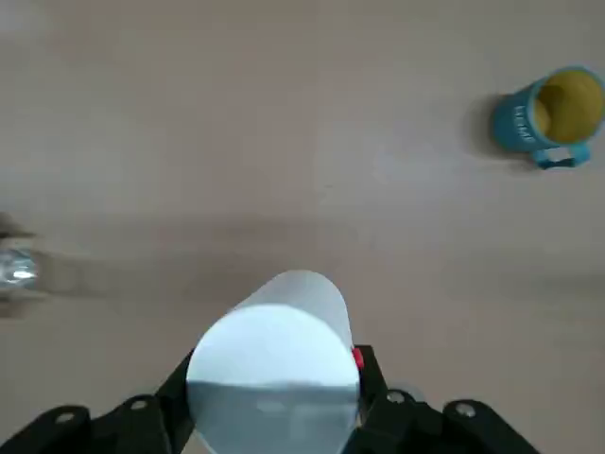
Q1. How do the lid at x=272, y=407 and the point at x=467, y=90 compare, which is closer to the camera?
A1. lid at x=272, y=407

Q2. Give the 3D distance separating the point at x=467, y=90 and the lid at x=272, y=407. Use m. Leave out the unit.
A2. 0.476

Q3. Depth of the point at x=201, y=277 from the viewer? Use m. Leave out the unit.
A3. 0.507

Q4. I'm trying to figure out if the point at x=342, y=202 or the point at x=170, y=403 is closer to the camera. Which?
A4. point at x=170, y=403

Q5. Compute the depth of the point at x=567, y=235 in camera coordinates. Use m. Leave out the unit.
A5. 0.479

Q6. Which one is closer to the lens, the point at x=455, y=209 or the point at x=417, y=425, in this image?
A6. point at x=417, y=425

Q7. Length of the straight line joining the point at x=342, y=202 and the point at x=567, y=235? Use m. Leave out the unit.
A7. 0.299

